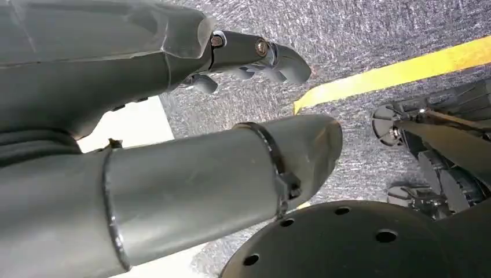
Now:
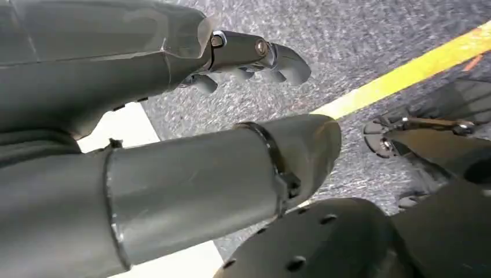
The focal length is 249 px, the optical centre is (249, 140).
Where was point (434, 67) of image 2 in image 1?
[468, 60]
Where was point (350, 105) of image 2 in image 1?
[366, 84]
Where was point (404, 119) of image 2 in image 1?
[421, 111]
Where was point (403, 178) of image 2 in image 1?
[399, 167]
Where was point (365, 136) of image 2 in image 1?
[373, 120]
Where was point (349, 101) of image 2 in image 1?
[365, 80]
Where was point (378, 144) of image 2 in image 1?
[385, 131]
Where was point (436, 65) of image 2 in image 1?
[471, 58]
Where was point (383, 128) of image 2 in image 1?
[395, 115]
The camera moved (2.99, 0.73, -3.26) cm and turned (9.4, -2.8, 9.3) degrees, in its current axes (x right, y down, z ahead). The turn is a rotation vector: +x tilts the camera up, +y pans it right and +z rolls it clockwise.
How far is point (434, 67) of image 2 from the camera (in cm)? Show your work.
In image 1: (468, 60)
Lens distortion: small
Without the rotation = (468, 60) rotated by (-9.4, 2.8, -9.3) degrees = (466, 66)
Disparity in x = 466 - 434 = 32 px
Pixels from centre = 466 - 249 = 217 px
Depth = (focal length * move right - pixels from centre * move ahead) / disparity = (249 * 2.99 - 217 * (-3.26)) / 32 = (744.51 - (-707.42)) / 32 = 1451.93 / 32 = 45.4 cm
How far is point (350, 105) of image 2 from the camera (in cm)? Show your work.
In image 1: (366, 84)
Lens distortion: small
Without the rotation = (366, 84) rotated by (-9.4, 2.8, -9.3) degrees = (370, 106)
Disparity in x = 370 - 350 = 20 px
Pixels from centre = 370 - 249 = 121 px
Depth = (focal length * move right - pixels from centre * move ahead) / disparity = (249 * 2.99 - 121 * (-3.26)) / 20 = (744.51 - (-394.46)) / 20 = 1138.97 / 20 = 56.9 cm
